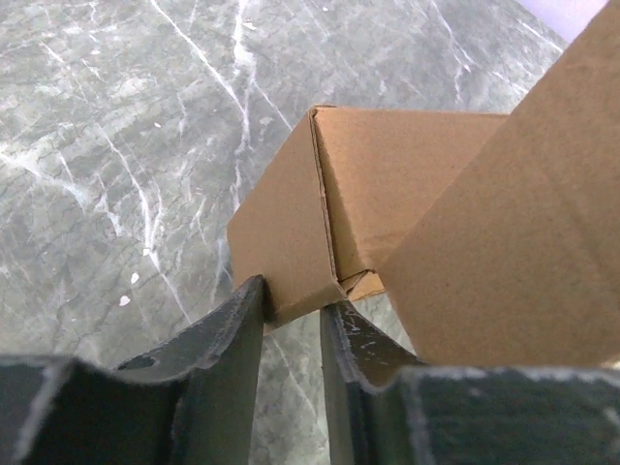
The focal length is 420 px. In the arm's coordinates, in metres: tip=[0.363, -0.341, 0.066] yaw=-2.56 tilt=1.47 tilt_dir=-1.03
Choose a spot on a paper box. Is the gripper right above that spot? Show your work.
Paper box: at (363, 167)
Spot straight below the gripper: (292, 284)
Offset right in the picture: about 0.008 m
Offset up in the picture: about 0.020 m
Picture right, in the arm's axes = (cos(yaw), sin(yaw)) = (cos(-2.56), sin(-2.56)) = (-0.836, -0.549)
Picture up, in the arm's axes = (-sin(yaw), cos(yaw)) = (0.549, -0.836)
Move = offset right * picture right + offset up * picture up = 0.008 * (-0.836, -0.549) + 0.020 * (0.549, -0.836) = (0.004, -0.021) m
New position = tip + move = (0.363, -0.341) + (0.004, -0.021) = (0.367, -0.362) m
Distance to move = sqrt(0.004^2 + (-0.021)^2) = 0.021 m
Lined up (within 0.02 m)? 0.021 >= 0.02, so no
